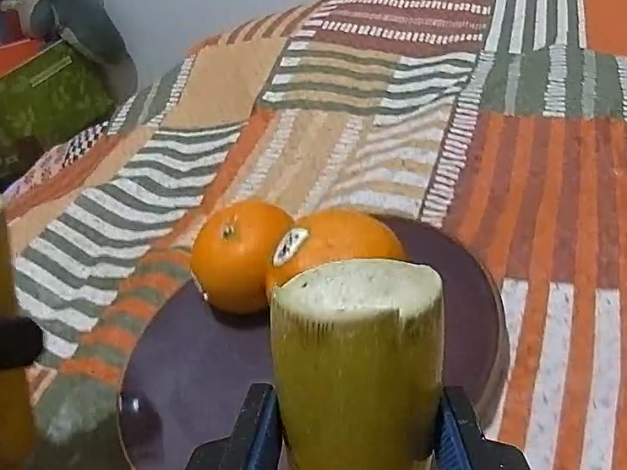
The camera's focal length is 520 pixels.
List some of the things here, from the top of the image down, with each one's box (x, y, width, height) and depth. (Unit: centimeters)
1. orange fruit: [191, 200, 101, 114], 26.6 cm
2. orange fruit: [265, 209, 141, 87], 23.2 cm

